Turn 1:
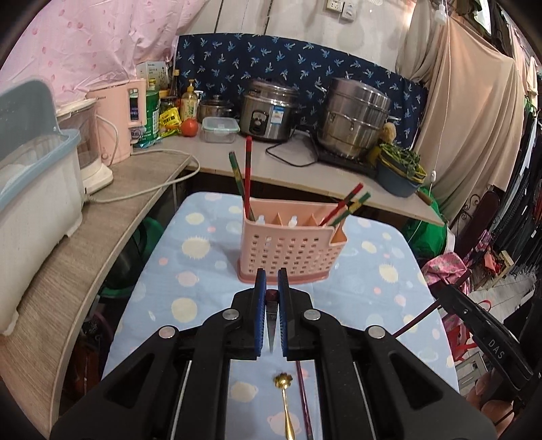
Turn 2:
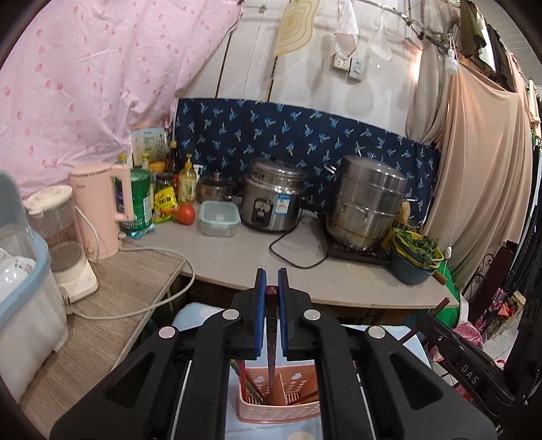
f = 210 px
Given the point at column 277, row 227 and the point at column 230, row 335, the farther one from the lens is the point at column 277, row 227.
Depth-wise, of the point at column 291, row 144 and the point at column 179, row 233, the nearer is the point at column 179, row 233.
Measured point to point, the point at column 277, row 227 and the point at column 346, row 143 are fifty-three centimetres apart.
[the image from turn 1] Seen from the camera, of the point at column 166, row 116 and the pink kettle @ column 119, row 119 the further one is the point at column 166, row 116.
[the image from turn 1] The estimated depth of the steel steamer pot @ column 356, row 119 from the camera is sixty-seven centimetres.
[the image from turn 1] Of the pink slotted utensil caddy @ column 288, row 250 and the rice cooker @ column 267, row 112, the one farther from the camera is the rice cooker.
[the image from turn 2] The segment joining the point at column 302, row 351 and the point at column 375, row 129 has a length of one hundred six centimetres.
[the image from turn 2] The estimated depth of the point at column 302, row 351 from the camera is six centimetres.
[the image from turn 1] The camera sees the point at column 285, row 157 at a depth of seventy-seven centimetres.
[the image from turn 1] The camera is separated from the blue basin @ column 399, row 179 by seventy centimetres.
